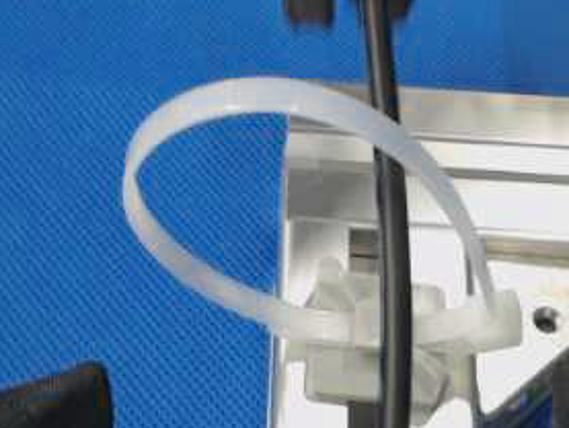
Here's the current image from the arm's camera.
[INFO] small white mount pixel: column 368, row 340
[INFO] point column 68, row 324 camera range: 22.3 cm
